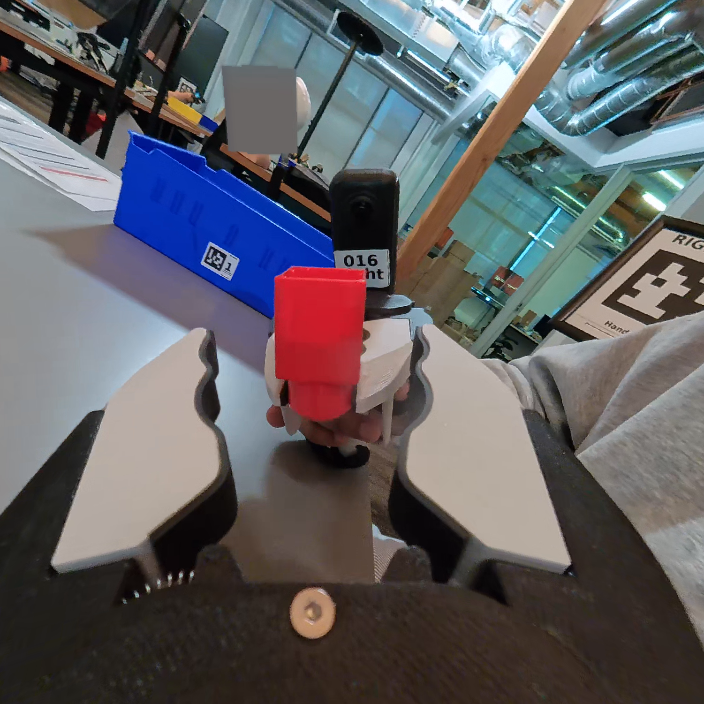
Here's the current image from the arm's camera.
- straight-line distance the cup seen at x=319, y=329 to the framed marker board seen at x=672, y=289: 88.8 cm
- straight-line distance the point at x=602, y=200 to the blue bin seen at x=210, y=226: 420.1 cm
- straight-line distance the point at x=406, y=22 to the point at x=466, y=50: 84.2 cm
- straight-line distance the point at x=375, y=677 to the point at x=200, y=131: 433.5 cm
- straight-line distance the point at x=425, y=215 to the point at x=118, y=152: 230.8 cm
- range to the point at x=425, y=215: 285.3 cm
